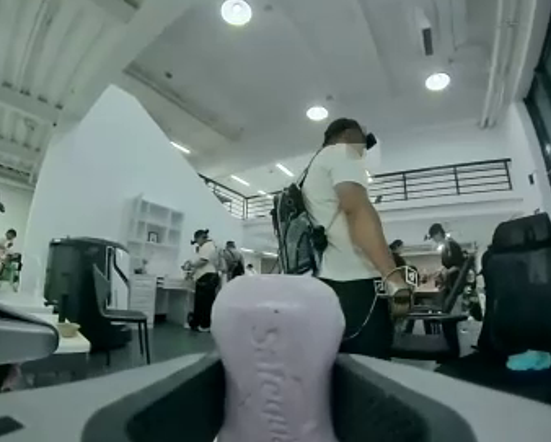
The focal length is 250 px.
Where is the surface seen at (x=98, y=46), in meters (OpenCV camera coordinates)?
(-1.379, -1.363, 1.459)

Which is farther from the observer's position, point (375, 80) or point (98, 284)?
point (375, 80)

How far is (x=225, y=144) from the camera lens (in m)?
7.286

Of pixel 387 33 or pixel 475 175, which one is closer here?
pixel 387 33

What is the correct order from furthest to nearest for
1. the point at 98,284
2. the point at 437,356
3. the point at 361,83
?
the point at 361,83
the point at 98,284
the point at 437,356

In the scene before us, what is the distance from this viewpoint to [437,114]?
16.096ft

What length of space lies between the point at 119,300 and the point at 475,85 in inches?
274.04

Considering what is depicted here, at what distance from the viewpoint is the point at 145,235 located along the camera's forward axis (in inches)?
128.75

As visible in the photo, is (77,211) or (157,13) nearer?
(157,13)

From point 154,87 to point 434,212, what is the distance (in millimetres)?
6821

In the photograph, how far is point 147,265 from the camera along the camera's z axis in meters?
3.241

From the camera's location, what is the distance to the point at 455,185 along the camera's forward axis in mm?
4545

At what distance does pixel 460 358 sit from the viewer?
91.9 cm

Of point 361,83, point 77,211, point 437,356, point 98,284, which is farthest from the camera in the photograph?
point 361,83

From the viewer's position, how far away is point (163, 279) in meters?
3.110

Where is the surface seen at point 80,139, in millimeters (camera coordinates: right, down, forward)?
(-2232, -946, 2348)

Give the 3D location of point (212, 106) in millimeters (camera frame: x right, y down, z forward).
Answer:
(-1576, -2858, 5784)

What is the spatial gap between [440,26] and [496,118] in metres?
2.615

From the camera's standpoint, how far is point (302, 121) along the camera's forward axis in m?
6.140

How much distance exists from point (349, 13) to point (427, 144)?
336.7cm

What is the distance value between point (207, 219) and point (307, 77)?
3609mm

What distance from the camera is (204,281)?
317.8cm

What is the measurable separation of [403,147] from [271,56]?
3.631 metres
